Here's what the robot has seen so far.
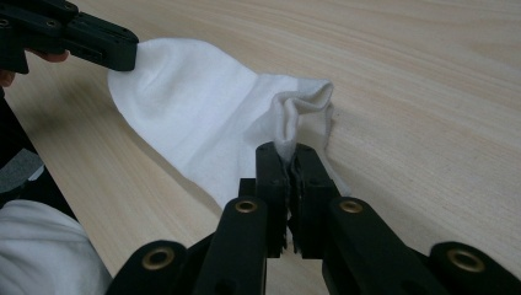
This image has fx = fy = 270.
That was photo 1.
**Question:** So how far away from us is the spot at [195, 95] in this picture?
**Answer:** About 183 mm

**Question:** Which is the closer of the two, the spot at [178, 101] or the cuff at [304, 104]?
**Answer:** The cuff at [304, 104]

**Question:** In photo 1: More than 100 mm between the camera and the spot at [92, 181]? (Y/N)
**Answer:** Y

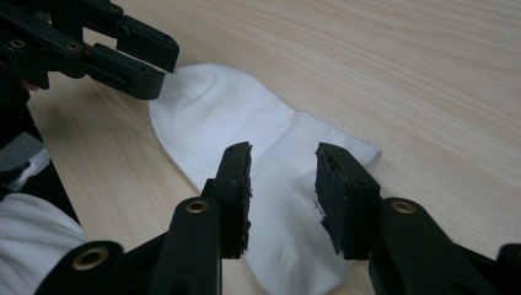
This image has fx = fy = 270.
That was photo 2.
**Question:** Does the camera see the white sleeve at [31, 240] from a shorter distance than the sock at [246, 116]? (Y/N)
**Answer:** N

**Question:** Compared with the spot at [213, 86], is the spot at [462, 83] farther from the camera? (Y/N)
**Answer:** N

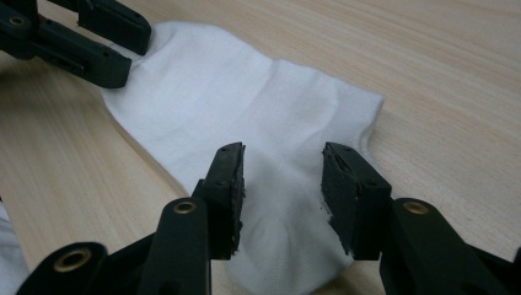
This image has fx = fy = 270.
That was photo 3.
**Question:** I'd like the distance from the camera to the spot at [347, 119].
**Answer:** About 101 mm

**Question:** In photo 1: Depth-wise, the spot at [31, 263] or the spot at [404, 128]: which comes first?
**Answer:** The spot at [404, 128]

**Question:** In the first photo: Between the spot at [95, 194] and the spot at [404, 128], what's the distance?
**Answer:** About 214 mm

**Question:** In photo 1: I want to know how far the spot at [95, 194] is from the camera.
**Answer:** About 198 mm

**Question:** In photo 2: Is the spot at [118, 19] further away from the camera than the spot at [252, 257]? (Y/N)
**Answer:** Y

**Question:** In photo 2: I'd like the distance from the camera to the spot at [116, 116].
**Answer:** About 229 mm

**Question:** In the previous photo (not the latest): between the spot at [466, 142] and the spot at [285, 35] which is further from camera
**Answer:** The spot at [285, 35]

